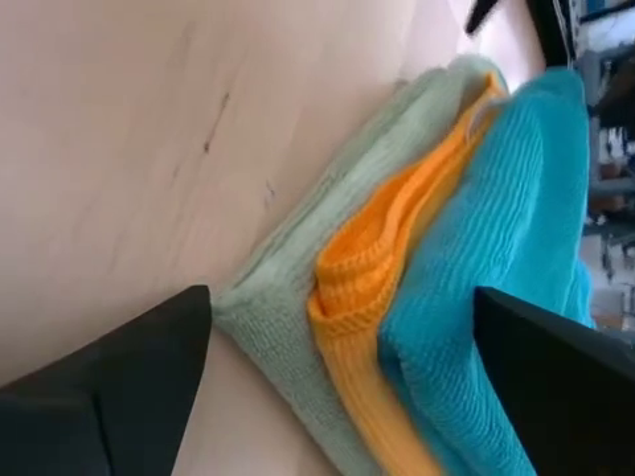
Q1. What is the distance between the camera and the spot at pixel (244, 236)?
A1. That's 11.3 cm.

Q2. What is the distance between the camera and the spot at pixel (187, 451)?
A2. That's 9.7 cm.

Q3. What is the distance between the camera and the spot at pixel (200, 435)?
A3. That's 9.9 cm.

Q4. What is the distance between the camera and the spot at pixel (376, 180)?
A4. That's 13.9 cm.

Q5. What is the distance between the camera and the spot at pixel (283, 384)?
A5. That's 11.3 cm.

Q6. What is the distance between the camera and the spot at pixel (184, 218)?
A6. That's 10.0 cm.

